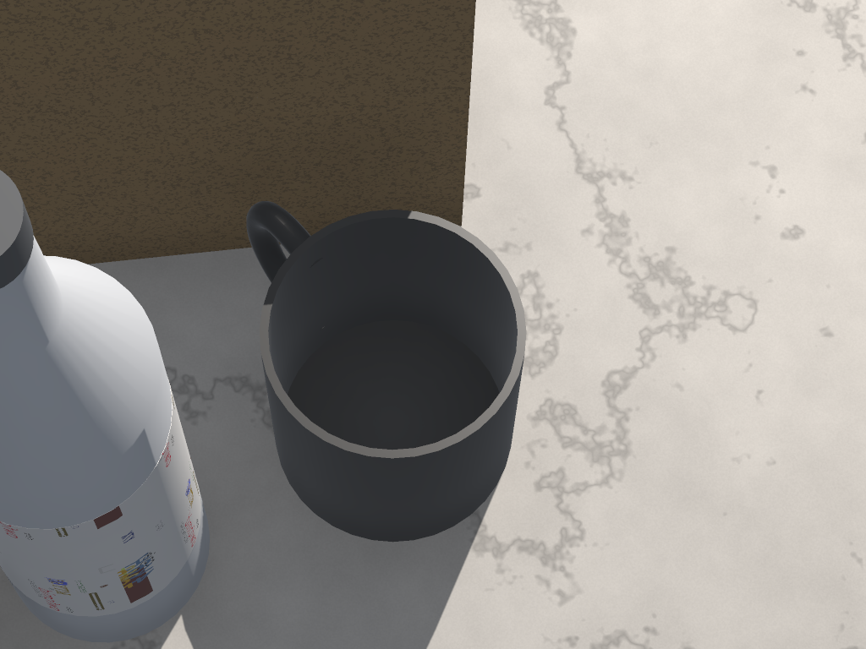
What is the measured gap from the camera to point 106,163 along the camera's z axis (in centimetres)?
80.4

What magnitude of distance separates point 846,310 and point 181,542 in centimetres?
28.2

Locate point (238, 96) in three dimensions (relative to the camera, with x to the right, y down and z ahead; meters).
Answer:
(-0.066, -0.078, 0.768)

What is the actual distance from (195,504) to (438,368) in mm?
125

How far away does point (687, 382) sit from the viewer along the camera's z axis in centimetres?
87.0

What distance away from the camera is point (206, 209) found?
85.0 centimetres

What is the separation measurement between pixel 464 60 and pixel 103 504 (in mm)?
198

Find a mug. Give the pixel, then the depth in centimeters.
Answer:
(388,367), 86.6 centimeters

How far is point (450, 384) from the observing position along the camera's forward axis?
0.864 metres

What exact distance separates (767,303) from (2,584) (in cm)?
31.3

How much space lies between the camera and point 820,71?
36.23 inches

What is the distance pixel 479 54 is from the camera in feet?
3.021

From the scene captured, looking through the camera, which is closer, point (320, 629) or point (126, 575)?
point (126, 575)

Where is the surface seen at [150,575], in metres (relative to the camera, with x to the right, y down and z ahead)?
(-0.097, 0.086, 0.773)

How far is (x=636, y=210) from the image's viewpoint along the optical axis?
896mm

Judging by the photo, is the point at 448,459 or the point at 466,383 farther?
the point at 466,383

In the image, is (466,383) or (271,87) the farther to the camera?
(466,383)

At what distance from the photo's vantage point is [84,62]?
73.3cm
